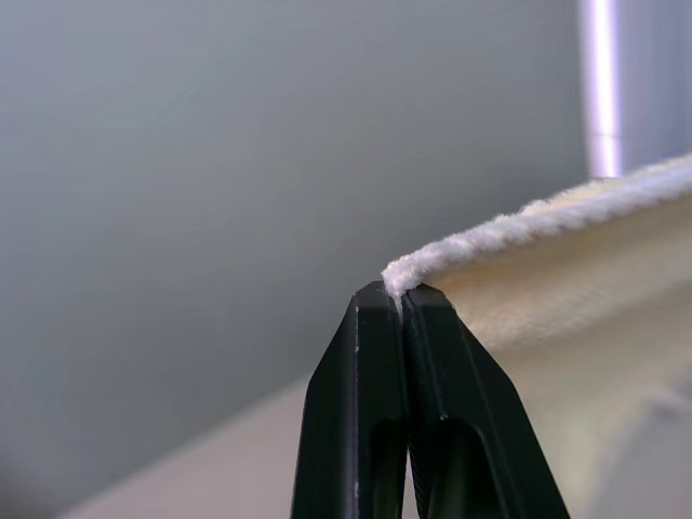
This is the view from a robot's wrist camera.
the point at (325, 372) observed depth: 7 cm.
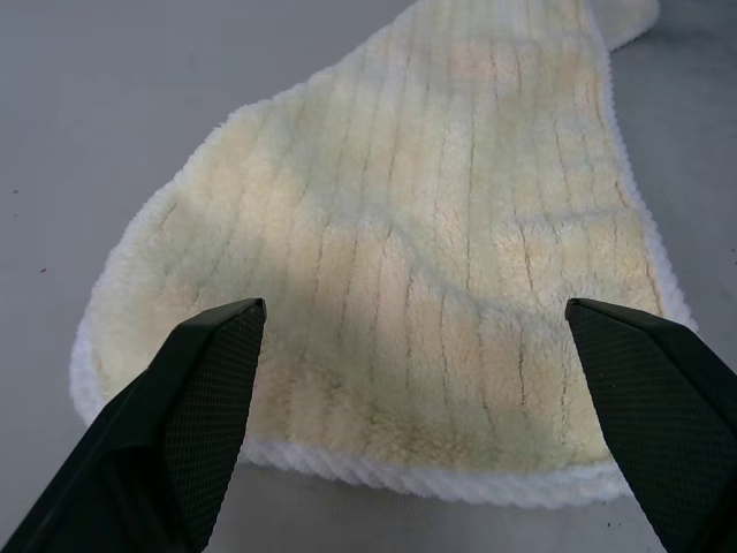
the point at (471, 493) observed depth: 13 cm.
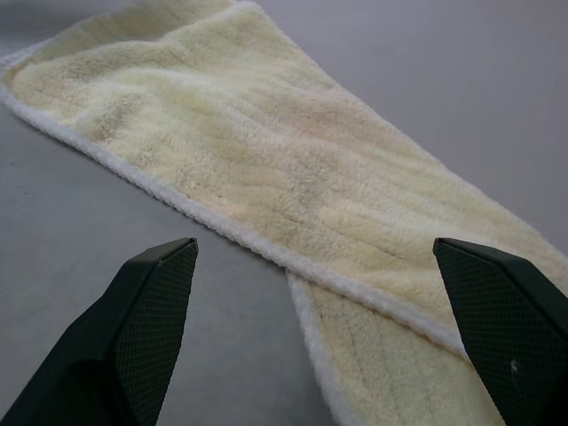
the point at (401, 350) observed depth: 16 cm.
